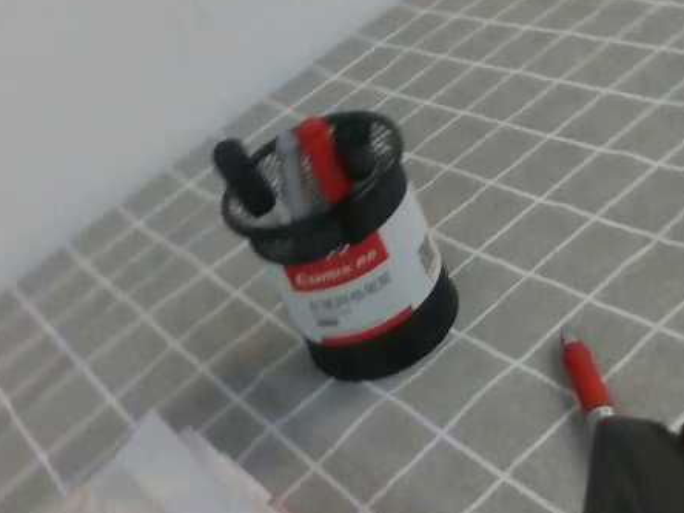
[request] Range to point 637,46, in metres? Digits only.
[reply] 0.603
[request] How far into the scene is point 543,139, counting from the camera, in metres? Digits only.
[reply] 0.565
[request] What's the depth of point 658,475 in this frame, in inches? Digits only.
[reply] 3.8
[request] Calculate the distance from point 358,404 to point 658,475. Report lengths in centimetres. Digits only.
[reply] 36.2
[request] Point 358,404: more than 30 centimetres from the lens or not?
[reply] yes
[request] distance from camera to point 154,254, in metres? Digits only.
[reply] 0.645
